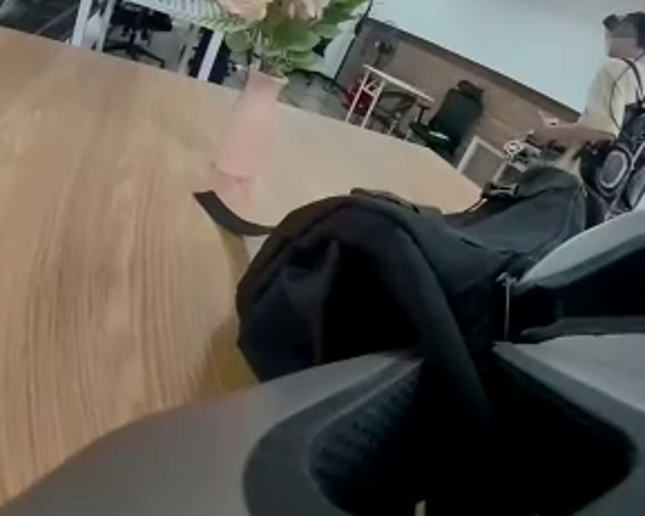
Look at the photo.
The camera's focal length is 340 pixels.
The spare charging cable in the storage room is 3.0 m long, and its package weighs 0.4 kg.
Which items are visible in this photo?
A wooden table, a vase with flowers, a black bag, office chairs, a white desk, a person and parts of a gripper are visible.
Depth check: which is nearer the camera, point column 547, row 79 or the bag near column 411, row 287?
bag near column 411, row 287
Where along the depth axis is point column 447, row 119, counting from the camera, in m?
3.388
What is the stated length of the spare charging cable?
3.0 m
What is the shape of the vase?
The vase is tall and slender, with a roughly cylindrical form.
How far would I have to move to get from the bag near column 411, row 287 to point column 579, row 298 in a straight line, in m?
0.067
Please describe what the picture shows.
The picture shows a tilted view, past grey gripper parts, of a black bag on a wooden table near a pink vase of flowers, with a person and office furniture in the background.
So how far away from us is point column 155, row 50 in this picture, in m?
2.949
